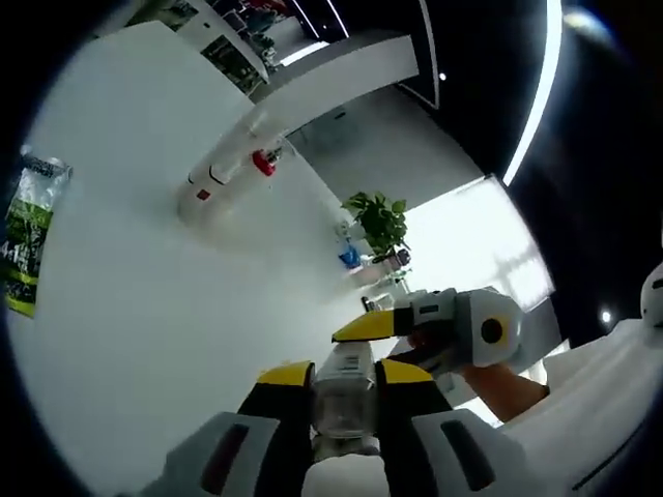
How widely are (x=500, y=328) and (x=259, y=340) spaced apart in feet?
0.994

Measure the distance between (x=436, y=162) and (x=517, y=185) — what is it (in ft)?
3.888

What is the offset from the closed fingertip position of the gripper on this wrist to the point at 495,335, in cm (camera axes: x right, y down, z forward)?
(14.8, 1.9, 3.7)

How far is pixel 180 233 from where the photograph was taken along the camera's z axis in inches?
9.04

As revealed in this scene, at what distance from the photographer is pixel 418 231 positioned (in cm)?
240.9

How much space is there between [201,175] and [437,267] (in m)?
2.382

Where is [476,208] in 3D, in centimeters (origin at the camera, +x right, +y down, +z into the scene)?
(161.5, -64.6, 222.5)

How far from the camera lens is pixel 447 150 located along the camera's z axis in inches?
95.65

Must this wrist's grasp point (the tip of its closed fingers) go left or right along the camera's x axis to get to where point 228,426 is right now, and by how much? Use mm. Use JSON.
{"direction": "left", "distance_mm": 34}

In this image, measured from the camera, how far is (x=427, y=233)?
2364mm

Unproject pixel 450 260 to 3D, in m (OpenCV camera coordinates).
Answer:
(1.202, -0.022, 2.224)

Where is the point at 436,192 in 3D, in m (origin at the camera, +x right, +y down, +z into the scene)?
(1.161, -0.859, 2.406)

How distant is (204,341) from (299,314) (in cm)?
24.0

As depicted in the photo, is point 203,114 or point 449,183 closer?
point 203,114

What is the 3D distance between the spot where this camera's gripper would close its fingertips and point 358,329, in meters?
0.043

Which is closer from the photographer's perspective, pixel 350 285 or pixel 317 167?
pixel 350 285

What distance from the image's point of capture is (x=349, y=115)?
9.771 ft

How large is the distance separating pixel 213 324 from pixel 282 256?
26.2cm

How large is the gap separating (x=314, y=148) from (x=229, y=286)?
3325 mm

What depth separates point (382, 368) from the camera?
0.313ft

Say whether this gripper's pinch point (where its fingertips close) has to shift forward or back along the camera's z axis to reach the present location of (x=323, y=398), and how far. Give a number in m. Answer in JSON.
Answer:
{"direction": "back", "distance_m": 0.044}

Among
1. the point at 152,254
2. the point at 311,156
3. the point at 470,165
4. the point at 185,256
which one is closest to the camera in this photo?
the point at 152,254

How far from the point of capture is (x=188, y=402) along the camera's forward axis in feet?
0.463

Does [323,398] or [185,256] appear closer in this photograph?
[323,398]

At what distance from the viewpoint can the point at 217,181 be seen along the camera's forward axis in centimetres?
23.6

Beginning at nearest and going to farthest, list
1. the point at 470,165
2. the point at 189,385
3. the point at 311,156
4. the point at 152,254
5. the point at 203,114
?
the point at 189,385 < the point at 152,254 < the point at 203,114 < the point at 470,165 < the point at 311,156

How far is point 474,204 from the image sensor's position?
223.5 cm
